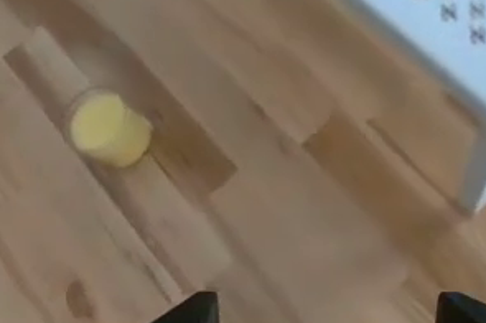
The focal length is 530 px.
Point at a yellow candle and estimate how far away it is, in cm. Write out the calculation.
Position in the image: (109, 131)
Edges: (73, 112), (147, 145)
Apparent size = √((147 - 73)² + (145 - 112)²) = 81 px
Physical size ≈ 5.7 cm
Depth = focal length · physical size / apparent size = 530 · 5.7 / 81 = 37.3 cm
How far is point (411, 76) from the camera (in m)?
0.378
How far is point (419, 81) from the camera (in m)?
0.376
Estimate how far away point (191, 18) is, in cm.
42.8
